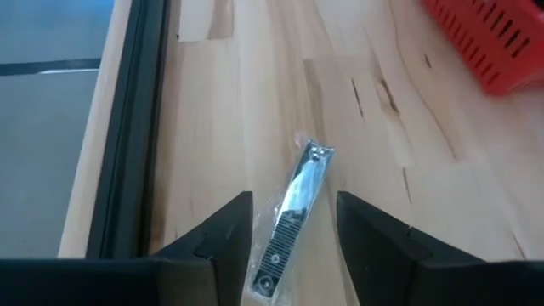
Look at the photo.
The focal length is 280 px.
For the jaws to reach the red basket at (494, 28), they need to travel one hundred seventeen millimetres right, seventy-one millimetres up and seventy-seven millimetres forward.
